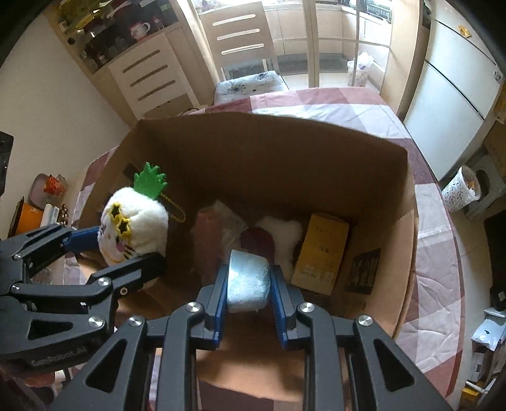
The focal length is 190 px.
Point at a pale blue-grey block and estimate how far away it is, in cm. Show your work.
Position in the image: (248, 278)
Edges: (227, 281), (270, 283)
Size in pixels = sqrt((270 - 227)^2 + (283 - 281)^2) = 43 px
Actual size ≈ 2.4 cm
Depth = focal length * actual size / size in pixels = 190 * 2.4 / 43 = 10.6 cm
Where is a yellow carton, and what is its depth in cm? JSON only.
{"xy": [323, 250], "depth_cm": 18.8}
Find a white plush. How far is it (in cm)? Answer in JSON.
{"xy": [281, 234], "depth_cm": 19.9}
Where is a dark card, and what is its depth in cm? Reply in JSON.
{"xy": [362, 267], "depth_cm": 12.1}
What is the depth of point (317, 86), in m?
1.192
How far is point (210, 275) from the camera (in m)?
0.185
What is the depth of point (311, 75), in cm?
111.2
